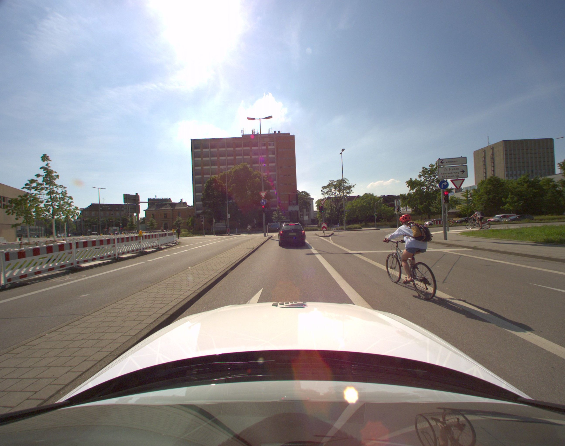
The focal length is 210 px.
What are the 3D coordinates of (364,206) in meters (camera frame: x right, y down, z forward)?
(18.18, -3.39, 49.00)

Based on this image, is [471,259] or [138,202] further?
[138,202]

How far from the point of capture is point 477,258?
311 inches

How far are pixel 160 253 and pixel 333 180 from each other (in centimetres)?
7058

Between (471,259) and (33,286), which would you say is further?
(471,259)

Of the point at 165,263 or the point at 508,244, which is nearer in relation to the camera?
the point at 165,263

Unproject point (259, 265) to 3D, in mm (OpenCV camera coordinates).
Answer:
(-955, 1501, 7391)

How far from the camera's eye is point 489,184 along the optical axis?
55.2m

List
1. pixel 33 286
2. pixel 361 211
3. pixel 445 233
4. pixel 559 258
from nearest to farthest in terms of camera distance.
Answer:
pixel 33 286 → pixel 559 258 → pixel 445 233 → pixel 361 211

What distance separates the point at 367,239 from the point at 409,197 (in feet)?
153

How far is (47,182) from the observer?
11.7m

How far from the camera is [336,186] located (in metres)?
74.1

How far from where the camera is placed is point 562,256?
7227mm

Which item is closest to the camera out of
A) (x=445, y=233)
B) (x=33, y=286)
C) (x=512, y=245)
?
(x=33, y=286)

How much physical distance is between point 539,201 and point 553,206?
180 inches

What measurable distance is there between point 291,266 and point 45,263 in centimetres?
1314

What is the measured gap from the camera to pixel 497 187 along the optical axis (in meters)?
54.5

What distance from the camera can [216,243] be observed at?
16.9 meters

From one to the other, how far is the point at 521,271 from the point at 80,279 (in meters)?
13.0

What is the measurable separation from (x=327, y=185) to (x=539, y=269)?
70.0 meters

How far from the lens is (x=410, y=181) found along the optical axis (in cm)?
5320

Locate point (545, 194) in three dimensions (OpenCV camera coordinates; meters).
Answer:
(70.86, -7.44, 57.75)

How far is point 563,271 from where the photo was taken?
5876mm
